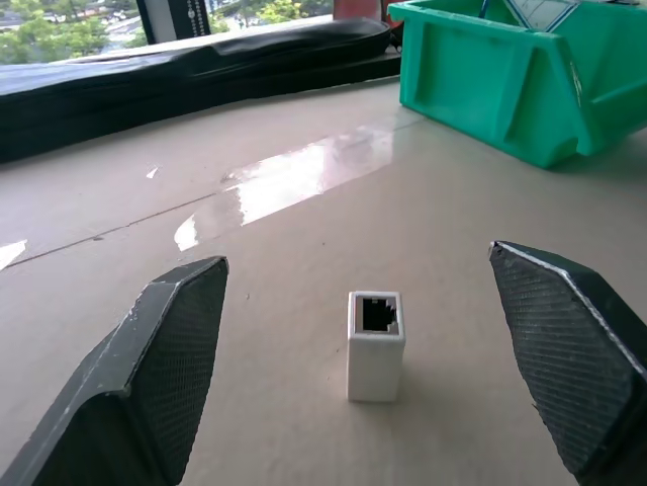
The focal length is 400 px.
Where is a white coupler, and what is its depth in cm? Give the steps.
Pixel: (376, 345)
Edge pixels: (348, 346), (404, 347)
Span in pixels = sqrt((404 - 348)^2 + (347 - 346)^2) = 56 px
True span ≈ 1.7 cm
Distance = focal length * true span / span in pixels = 400 * 1.7 / 56 = 12.1 cm
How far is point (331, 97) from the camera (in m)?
0.38
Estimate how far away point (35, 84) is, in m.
0.29
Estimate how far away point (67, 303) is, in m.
0.17
